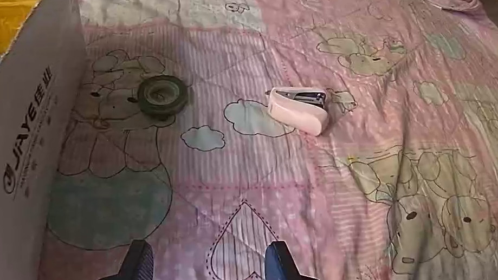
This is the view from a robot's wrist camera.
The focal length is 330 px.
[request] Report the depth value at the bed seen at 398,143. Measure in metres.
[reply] approximately 0.301 m
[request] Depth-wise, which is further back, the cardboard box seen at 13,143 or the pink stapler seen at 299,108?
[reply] the pink stapler
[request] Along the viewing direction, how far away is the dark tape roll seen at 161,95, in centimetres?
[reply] approximately 31.6 cm
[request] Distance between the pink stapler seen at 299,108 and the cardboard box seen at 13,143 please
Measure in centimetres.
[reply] approximately 23.7 cm
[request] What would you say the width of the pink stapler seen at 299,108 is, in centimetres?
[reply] approximately 5.7 cm
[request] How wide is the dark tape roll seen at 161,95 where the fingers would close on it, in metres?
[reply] approximately 0.050 m
